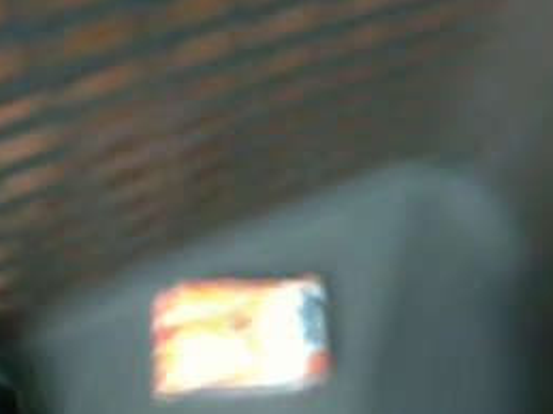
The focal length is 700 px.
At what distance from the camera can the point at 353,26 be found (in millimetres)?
281

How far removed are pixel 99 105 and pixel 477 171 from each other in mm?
241

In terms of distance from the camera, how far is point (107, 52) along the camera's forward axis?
23.7 centimetres

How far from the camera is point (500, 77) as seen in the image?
1.132 feet

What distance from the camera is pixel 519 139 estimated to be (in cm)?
36.6

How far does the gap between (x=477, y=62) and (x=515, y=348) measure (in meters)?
0.163

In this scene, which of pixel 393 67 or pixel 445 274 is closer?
pixel 393 67

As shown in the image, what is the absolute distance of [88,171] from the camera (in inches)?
11.45

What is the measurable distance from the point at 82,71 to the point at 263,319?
0.536ft

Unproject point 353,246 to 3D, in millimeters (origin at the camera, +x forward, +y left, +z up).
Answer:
(404, -46, -23)

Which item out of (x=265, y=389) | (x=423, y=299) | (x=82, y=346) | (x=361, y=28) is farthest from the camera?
(x=423, y=299)

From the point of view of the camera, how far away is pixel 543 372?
0.379 m

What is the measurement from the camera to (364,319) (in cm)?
38.7

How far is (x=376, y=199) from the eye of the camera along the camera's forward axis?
0.419 m

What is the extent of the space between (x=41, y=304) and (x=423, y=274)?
0.208 m

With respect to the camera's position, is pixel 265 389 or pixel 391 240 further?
pixel 391 240

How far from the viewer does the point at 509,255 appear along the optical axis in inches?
15.98

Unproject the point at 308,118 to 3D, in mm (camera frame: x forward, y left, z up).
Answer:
(330, -16, 42)

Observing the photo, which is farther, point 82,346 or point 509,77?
point 82,346

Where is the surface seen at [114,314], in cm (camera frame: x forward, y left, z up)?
(37.7, 8.4, -5.6)

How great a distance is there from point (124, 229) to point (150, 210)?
0.016 m

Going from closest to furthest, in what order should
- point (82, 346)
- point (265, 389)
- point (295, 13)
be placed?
1. point (295, 13)
2. point (265, 389)
3. point (82, 346)

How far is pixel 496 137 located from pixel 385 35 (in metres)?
0.118
